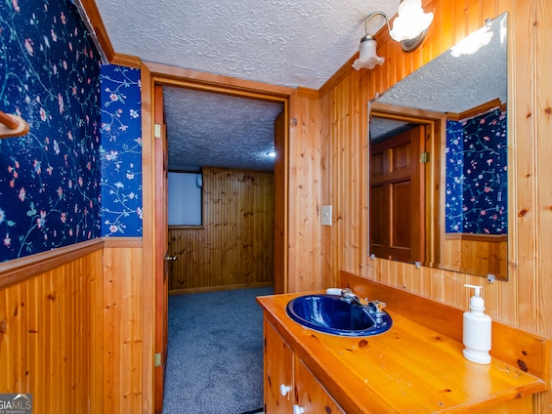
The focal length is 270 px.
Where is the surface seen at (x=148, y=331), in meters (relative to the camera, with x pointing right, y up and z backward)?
(-0.74, -0.73, -1.59)

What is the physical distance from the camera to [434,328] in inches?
38.5

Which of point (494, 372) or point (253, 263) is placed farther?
point (253, 263)

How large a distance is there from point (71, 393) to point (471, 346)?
1.46 meters

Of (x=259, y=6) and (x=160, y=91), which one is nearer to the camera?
(x=259, y=6)

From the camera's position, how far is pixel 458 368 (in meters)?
0.73

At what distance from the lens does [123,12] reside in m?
1.19

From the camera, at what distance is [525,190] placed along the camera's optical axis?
0.74 meters

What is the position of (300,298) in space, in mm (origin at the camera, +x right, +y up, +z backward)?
(124, -455, -1334)

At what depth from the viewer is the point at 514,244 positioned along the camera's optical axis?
0.76 meters

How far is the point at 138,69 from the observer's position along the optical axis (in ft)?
5.20

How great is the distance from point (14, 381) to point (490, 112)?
159 cm

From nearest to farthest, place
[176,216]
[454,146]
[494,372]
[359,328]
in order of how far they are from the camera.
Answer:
[494,372] < [454,146] < [359,328] < [176,216]

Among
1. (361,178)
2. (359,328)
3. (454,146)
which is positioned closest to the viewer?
(454,146)

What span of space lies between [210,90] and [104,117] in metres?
0.63

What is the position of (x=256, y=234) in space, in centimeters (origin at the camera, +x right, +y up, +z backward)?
(-35, -50, -485)

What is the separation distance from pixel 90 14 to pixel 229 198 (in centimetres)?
356

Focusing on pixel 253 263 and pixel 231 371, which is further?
pixel 253 263

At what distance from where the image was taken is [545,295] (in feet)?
2.26

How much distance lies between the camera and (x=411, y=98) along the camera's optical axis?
1.18 meters

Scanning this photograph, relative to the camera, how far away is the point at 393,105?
1.28m

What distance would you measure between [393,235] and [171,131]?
91.1 inches

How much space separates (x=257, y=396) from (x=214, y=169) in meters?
3.45
